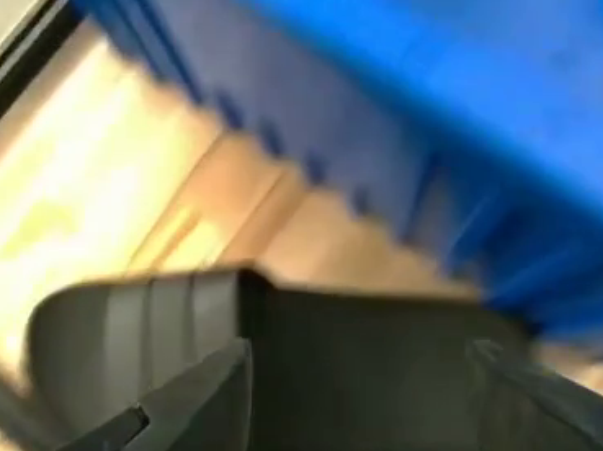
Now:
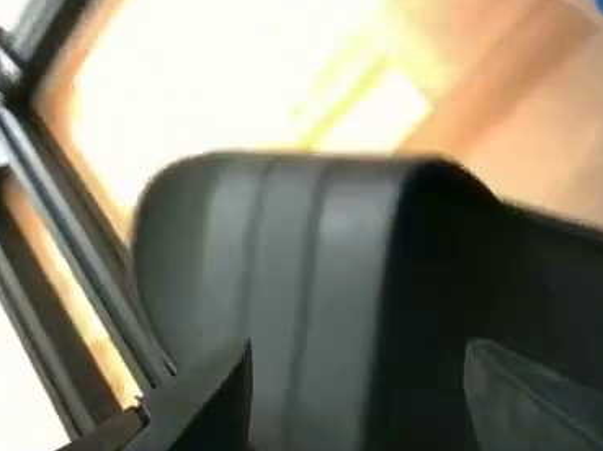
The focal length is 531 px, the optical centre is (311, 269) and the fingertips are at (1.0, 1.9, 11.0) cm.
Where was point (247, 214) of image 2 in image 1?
[136, 314]
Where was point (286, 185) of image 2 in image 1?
[166, 289]
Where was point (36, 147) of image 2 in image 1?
out of view
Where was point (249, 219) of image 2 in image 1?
[138, 316]
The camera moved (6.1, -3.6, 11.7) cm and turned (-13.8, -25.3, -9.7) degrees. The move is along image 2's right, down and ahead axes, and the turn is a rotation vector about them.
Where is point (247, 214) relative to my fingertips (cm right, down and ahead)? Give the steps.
Match in image 1: (136, 314)
Lens distortion: small
Corrected for the turn = (136, 314) rotated by (13.8, 25.3, 9.7) degrees = (382, 175)
Disparity in x = 382 - 247 = 135 px
Pixels from centre = 382 - 311 = 71 px
Depth = (focal length × move right - pixels from centre × move ahead) / disparity = (531 × 6.1 - 71 × 11.7) / 135 = (3239.1 - 830.7) / 135 = 2408.4 / 135 = 17.8 cm
Right of the camera = (x - centre x) × depth / focal length = (247 - 311) × 17.8 / 531 = -2.1 cm
Down from the camera = (y - centre y) × depth / focal length = (214 - 269) × 17.8 / 531 = -1.8 cm
Offset = (right, down, depth) - fingertips = (-2.1, -1.8, 17.8) - (1.0, 1.9, 11.0) = (-3.1, -3.7, 6.8) cm
Between the fingers? no
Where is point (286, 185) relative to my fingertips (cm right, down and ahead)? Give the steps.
Match in image 1: (166, 289)
Lens distortion: small
Corrected for the turn = (166, 289) rotated by (13.8, 25.3, 9.7) degrees = (414, 154)
Disparity in x = 414 - 286 = 128 px
Pixels from centre = 414 - 311 = 103 px
Depth = (focal length × move right - pixels from centre × move ahead) / disparity = (531 × 6.1 - 103 × 11.7) / 128 = (3239.1 - 1205.1) / 128 = 2034 / 128 = 15.9 cm
Right of the camera = (x - centre x) × depth / focal length = (286 - 311) × 15.9 / 531 = -0.7 cm
Down from the camera = (y - centre y) × depth / focal length = (185 - 269) × 15.9 / 531 = -2.5 cm
Offset = (right, down, depth) - fingertips = (-0.7, -2.5, 15.9) - (1.0, 1.9, 11.0) = (-1.7, -4.4, 4.9) cm
Between the fingers? no
